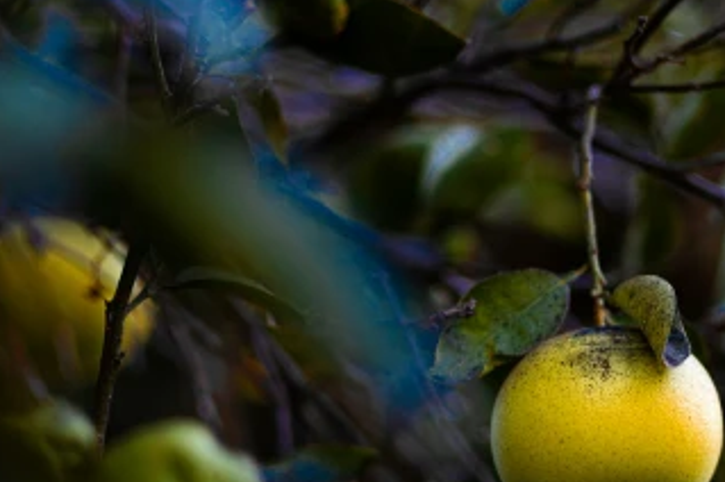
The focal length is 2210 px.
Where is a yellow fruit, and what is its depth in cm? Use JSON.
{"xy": [605, 433], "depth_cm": 80.0}
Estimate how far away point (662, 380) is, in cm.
81.4
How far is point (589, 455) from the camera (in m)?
0.800
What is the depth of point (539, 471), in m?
0.811
